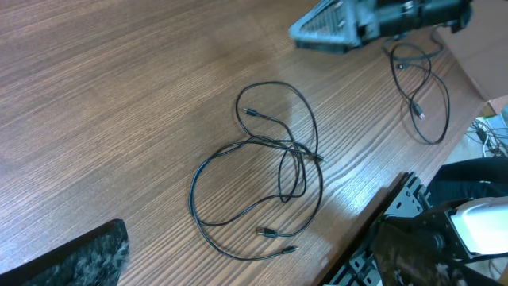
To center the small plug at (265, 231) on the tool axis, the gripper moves 1.7 centimeters to the right and 23.2 centimeters down.
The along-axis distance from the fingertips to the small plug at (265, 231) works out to 23.3 centimeters.
